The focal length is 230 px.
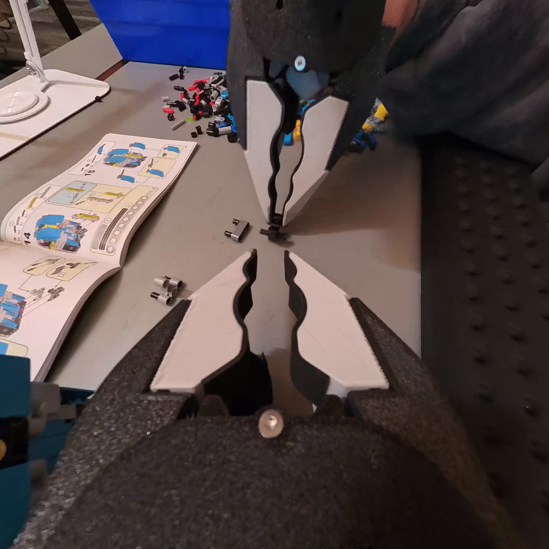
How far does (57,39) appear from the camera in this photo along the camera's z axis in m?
2.240

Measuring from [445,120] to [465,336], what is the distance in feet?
0.696

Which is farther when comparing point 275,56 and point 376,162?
point 376,162

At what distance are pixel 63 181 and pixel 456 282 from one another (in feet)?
1.279

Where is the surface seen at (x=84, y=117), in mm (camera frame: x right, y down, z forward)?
(-271, -224, 329)

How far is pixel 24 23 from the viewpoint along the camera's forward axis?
0.984ft

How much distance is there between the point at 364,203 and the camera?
0.781ft

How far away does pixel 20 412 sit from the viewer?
0.288 feet

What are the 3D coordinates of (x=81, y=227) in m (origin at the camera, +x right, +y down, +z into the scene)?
(-0.179, -0.043, 0.213)

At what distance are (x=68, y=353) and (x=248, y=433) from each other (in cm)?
19.5

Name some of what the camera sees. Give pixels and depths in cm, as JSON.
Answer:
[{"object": "grey table", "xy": [341, 208], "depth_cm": 23.6}]

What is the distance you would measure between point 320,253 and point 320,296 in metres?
0.121

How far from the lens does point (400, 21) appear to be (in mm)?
157

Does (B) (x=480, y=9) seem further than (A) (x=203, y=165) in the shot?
No

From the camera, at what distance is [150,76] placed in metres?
0.387

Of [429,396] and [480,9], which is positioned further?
[480,9]

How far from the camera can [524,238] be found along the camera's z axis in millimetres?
187

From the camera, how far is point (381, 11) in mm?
109
